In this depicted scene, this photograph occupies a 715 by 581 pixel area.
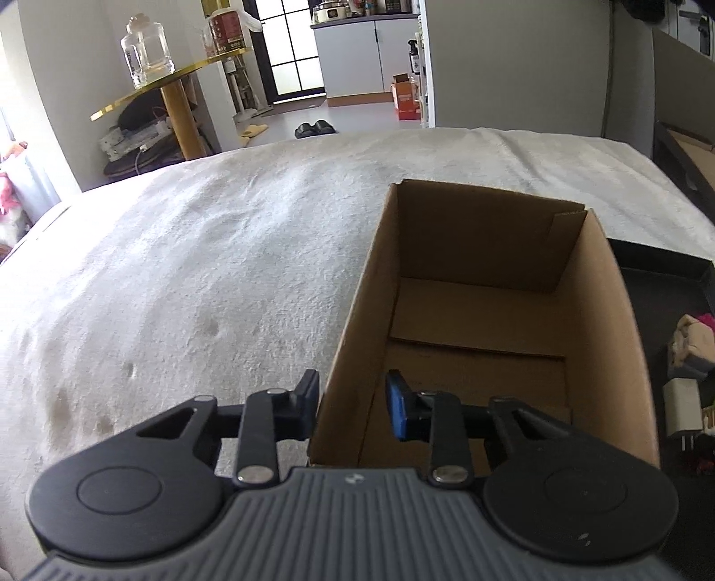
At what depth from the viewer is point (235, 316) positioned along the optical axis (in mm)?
285

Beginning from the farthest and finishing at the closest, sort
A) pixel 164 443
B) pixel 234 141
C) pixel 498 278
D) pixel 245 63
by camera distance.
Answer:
pixel 245 63 > pixel 234 141 > pixel 498 278 > pixel 164 443

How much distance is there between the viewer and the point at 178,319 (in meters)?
0.29

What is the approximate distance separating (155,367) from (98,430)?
0.09 metres

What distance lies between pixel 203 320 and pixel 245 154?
46.5 centimetres

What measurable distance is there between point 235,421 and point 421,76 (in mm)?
1751

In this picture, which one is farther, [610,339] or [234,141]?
[234,141]

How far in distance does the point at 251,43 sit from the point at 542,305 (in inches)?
127.23

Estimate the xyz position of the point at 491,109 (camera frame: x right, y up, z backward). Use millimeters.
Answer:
(620, 830, -1207)

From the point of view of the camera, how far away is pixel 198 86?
4.019ft

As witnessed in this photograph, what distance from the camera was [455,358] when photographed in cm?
21.8

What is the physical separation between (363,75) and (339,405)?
8.610 feet

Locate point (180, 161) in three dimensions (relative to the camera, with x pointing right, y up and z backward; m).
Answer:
(-0.705, 0.557, -1.154)

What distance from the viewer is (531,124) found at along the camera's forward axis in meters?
1.21

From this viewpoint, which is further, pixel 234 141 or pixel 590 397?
pixel 234 141

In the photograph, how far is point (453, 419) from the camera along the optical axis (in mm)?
81

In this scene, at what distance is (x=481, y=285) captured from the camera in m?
0.25

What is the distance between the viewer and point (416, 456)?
17.0 cm

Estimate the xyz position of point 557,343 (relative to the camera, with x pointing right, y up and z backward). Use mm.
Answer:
(150, -34, -207)

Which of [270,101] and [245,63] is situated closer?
[245,63]

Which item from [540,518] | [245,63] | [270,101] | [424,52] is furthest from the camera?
[270,101]

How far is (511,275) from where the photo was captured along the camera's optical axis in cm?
23.3

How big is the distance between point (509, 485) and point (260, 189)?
1.681 ft
